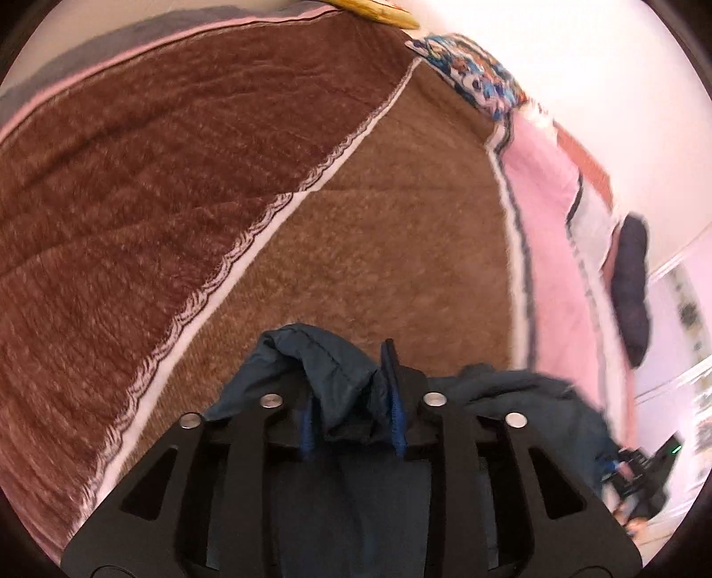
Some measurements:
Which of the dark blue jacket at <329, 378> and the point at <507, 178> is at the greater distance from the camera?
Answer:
point at <507, 178>
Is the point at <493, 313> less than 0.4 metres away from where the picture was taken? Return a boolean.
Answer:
True
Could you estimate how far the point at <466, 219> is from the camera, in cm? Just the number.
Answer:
34.4
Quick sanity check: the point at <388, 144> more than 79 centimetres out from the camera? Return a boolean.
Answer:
False
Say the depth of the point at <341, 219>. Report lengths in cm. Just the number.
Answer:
23.8
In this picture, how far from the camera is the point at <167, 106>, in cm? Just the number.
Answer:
19.2
